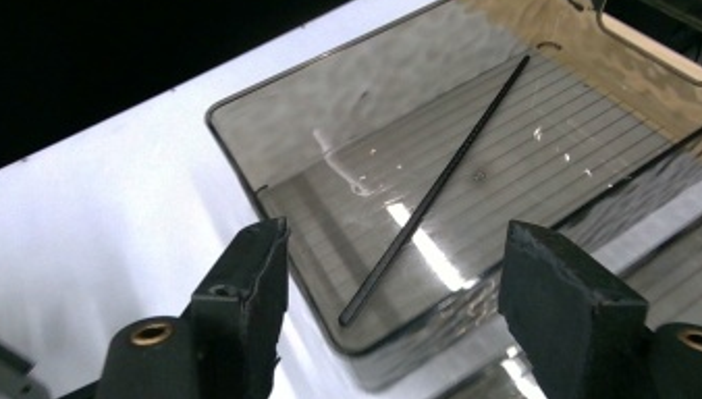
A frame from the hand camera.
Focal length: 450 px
[request] Distance of the black chopstick at (441, 181) from camera < 20 cm? Answer in JSON.
[reply] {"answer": false}
[request] Distance of point (646, 61) from camera < 68 cm? Answer in JSON.
[reply] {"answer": true}
[request] Distance of point (113, 158) from camera < 10 cm? Answer in JSON.
[reply] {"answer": false}
[request] Distance of point (682, 196) from camera < 12 cm? Answer in JSON.
[reply] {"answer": false}
[request] Distance of point (416, 354) from camera < 49 cm? Answer in JSON.
[reply] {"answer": true}
[request] Distance of point (190, 264) from camera < 40 cm? Answer in JSON.
[reply] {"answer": true}
[request] What's the camera's distance to point (59, 144) (centimeters)? Answer in JSON.
[reply] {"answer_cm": 36.2}
